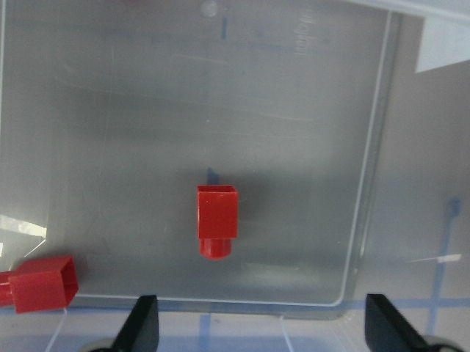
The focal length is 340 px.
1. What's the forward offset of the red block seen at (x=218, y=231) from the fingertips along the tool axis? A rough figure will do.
10 centimetres
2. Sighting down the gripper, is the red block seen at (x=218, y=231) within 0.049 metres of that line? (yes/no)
yes
